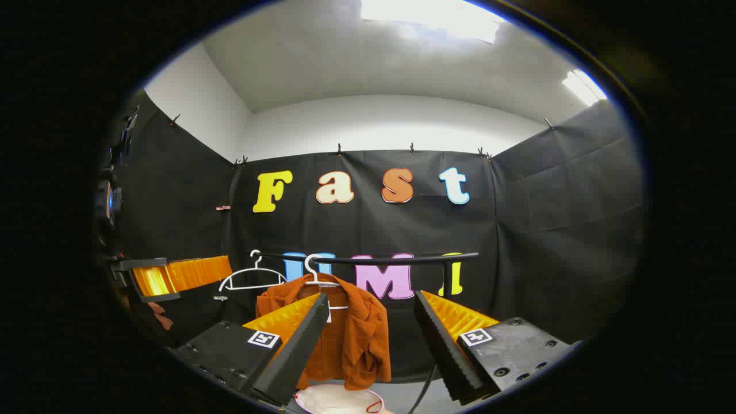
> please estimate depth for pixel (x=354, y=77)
Approx. 153.4 centimeters.
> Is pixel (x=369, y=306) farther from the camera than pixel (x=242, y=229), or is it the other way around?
Pixel (x=242, y=229).
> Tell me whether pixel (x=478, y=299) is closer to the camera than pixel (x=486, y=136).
Yes.
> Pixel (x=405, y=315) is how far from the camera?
Approx. 80.5 centimeters.
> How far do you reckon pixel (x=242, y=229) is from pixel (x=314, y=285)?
Approx. 82.2 centimeters.
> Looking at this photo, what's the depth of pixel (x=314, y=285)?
Approx. 47.2 centimeters.
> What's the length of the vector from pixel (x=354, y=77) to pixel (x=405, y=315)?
Approx. 246.9 centimeters.
